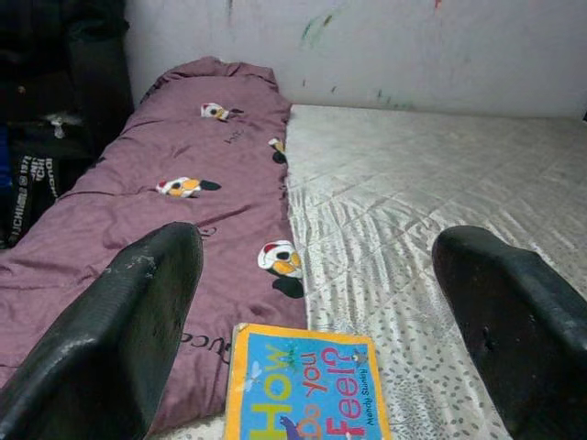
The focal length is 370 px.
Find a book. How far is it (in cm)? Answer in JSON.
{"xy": [303, 384], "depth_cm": 44.4}
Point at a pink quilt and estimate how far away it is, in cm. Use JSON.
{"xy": [196, 158], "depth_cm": 95.5}
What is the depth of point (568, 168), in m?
1.123
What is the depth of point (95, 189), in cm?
81.2
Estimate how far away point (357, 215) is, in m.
0.811
